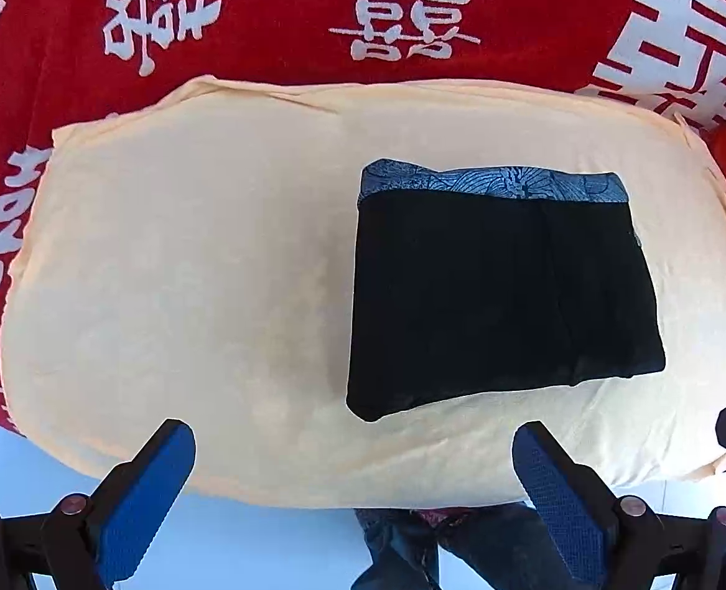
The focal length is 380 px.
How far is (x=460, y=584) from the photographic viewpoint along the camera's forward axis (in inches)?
27.99

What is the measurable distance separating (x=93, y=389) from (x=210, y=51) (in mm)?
449

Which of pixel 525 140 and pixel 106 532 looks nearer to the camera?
pixel 106 532

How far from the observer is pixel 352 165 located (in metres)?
0.438

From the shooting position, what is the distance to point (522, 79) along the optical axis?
1.457ft

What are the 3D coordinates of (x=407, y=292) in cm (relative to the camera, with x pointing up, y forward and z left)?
(0.2, 29.1, -3.4)

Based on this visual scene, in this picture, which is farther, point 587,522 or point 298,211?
point 298,211

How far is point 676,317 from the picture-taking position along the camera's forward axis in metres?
0.344

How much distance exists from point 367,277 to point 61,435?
413 millimetres

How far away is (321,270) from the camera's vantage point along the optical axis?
38.3 cm

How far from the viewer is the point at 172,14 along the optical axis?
354mm

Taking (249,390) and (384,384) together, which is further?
(249,390)

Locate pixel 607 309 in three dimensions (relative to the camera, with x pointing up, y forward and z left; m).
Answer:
(-0.010, 0.276, -0.205)

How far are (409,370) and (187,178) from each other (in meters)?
0.349

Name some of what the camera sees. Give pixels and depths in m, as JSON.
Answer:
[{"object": "folded black pants", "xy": [497, 292], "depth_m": 0.288}, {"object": "pale peach cloth", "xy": [174, 273], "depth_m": 0.380}]

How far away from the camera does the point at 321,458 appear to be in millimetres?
340

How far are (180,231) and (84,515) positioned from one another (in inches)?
15.24

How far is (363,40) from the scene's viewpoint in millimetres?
413
